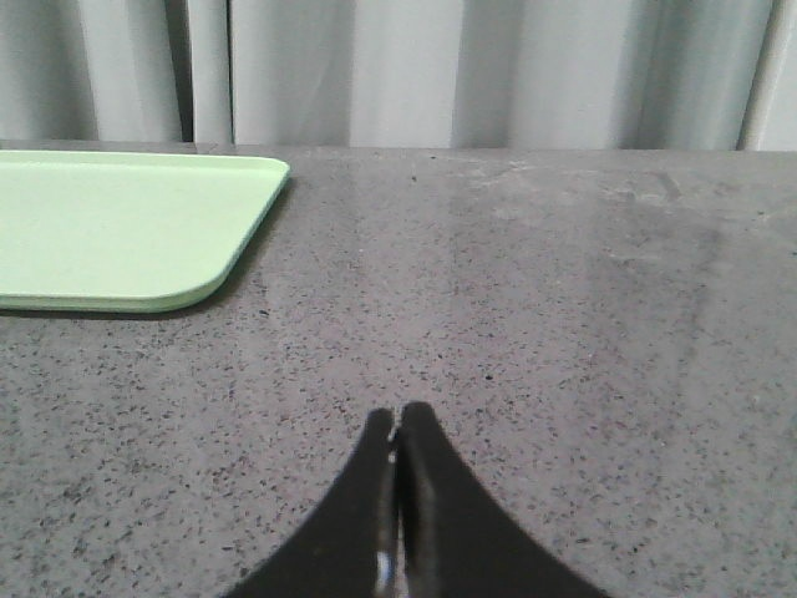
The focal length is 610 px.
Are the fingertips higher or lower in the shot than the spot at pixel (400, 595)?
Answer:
Higher.
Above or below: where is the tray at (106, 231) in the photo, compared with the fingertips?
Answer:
Above.
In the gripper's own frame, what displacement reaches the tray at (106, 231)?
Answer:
Left by 7.7 in / down by 1.6 in / forward by 11.7 in.
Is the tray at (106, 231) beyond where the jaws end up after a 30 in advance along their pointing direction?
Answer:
No.
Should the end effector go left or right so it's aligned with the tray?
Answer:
Left.
